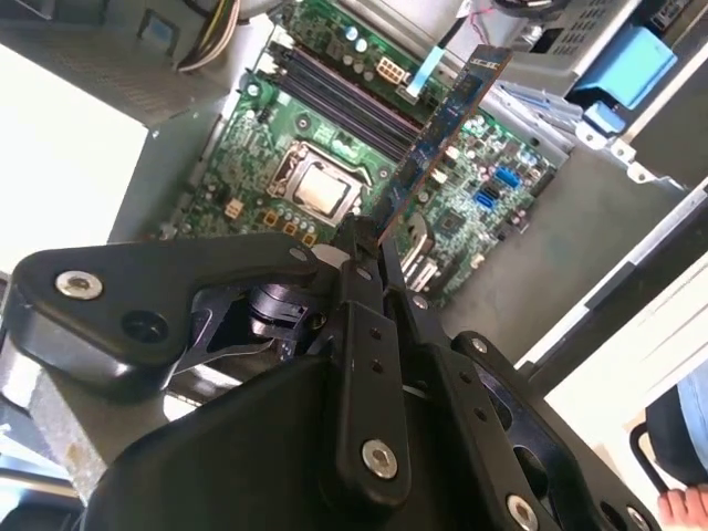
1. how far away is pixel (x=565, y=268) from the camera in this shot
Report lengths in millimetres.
298
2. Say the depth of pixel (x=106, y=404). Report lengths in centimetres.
6.4
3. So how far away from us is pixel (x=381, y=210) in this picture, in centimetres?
15.9
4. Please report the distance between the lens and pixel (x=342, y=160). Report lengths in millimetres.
354
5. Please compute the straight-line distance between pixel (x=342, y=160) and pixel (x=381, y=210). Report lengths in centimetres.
20.5
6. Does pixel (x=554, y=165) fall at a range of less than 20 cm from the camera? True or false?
false
